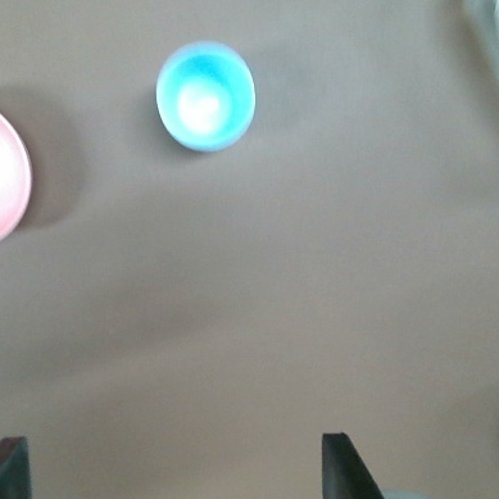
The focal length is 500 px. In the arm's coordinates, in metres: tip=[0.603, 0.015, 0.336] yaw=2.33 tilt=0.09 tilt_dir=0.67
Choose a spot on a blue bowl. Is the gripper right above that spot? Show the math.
Blue bowl: pixel (205, 100)
Going straight down, the gripper lands at: (199, 249)
Gap right in the image ~ 0.009 m
Gap up in the image ~ 0.143 m
Image right, in the arm's axes = (cos(yaw), sin(yaw)) = (cos(2.33), sin(2.33)) = (-0.688, 0.725)
Image up, in the arm's axes = (-sin(yaw), cos(yaw)) = (-0.725, -0.688)
Move = gap right * image right + gap up * image up = 0.009 * (-0.688, 0.725) + 0.143 * (-0.725, -0.688) = (-0.110, -0.092) m
Target = tip + move = (0.603, 0.015) + (-0.110, -0.092) = (0.493, -0.077) m
Length of the move = sqrt((-0.110)**2 + (-0.092)**2) = 0.143 m
Lined up (within 0.02 m)? 0.143 >= 0.02, so no
